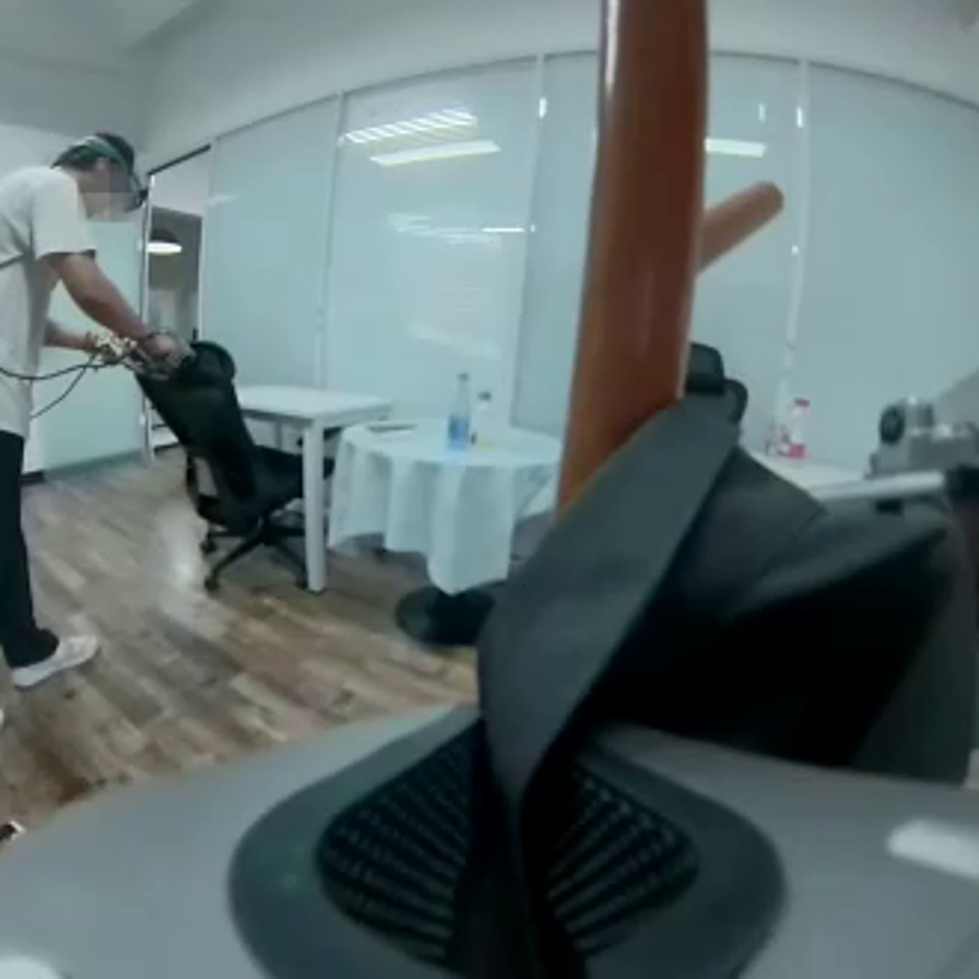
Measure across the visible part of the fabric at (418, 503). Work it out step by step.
True size ≈ 56.6 cm
Edges: (334, 495), (523, 515)
Size in pixels = √((523 - 334)² + (515 - 495)²) = 190 px
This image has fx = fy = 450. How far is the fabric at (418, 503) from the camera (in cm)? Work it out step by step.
Depth = focal length · true size / size in pixels = 450 · 56.6 / 190 = 134.1 cm
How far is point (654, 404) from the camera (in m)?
0.11
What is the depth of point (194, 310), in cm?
296.2
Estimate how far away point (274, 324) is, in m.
2.40
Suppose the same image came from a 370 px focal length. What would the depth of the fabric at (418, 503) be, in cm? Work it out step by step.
Depth = focal length · true size / size in pixels = 370 · 56.6 / 190 = 110.2 cm
